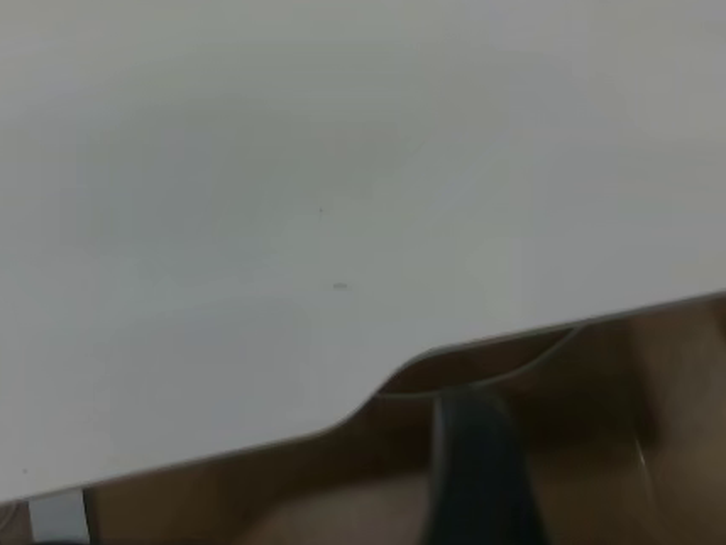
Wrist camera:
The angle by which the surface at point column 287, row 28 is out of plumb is 90 deg.
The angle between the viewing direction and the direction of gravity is 15 deg.
